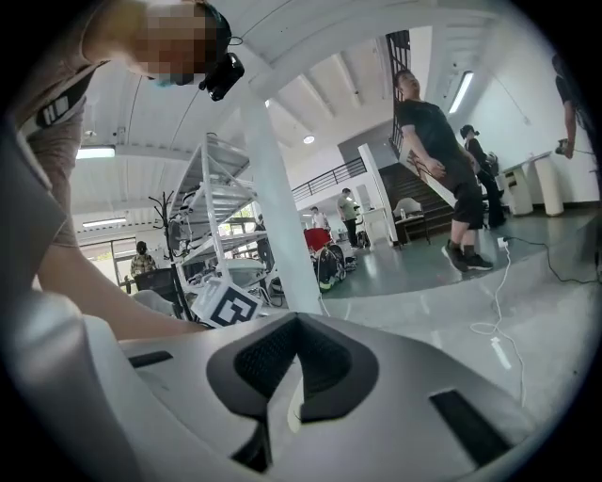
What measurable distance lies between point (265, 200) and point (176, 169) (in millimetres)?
2318

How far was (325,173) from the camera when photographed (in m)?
5.63

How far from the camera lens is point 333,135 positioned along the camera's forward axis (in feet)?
16.96

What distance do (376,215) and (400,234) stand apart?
20.43 inches

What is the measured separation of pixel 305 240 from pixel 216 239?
2.288ft

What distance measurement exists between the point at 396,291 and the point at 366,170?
540.5 cm

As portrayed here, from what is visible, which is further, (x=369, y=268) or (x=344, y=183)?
(x=344, y=183)

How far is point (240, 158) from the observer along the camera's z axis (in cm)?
122.9

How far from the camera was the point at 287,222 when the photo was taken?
112.7 centimetres

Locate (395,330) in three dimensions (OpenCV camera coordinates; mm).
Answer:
(657, 623, 771)

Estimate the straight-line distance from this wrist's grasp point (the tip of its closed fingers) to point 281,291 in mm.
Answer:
1439

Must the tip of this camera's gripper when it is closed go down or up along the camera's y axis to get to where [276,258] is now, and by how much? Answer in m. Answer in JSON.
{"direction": "down", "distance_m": 0.092}

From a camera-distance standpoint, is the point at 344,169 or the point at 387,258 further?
the point at 344,169

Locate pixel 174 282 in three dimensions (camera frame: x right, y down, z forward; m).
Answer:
(-1.506, 0.513, 1.343)

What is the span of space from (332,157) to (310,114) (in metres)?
1.96

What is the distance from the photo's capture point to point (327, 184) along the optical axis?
227.04 inches

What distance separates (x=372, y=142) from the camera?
4621 mm

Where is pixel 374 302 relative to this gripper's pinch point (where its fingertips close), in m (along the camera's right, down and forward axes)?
(0.532, 0.384, 0.776)

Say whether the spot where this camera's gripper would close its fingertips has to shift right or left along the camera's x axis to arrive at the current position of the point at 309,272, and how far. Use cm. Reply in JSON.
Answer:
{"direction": "right", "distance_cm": 9.1}

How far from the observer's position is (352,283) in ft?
4.05

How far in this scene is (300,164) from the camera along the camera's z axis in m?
6.27

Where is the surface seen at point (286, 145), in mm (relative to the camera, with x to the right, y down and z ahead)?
(-583, -4116, 5493)

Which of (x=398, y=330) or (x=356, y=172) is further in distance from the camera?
(x=356, y=172)

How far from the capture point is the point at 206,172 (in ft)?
2.66

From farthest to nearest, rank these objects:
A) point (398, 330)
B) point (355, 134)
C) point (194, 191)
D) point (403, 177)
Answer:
point (355, 134), point (403, 177), point (194, 191), point (398, 330)

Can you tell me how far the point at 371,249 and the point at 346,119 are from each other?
18.845 feet

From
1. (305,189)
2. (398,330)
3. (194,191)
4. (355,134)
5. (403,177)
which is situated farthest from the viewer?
(305,189)
